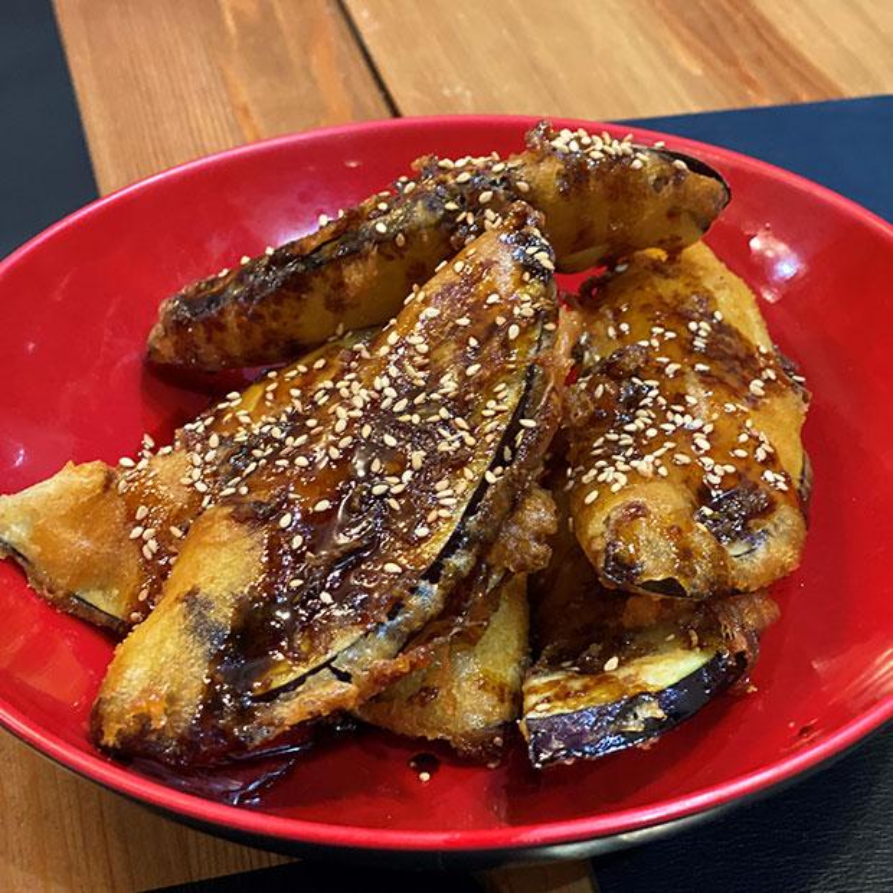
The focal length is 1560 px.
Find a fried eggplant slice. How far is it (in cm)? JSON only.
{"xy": [429, 235], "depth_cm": 31.5}
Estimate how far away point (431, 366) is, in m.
0.296
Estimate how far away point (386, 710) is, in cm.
28.7
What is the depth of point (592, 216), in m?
0.323
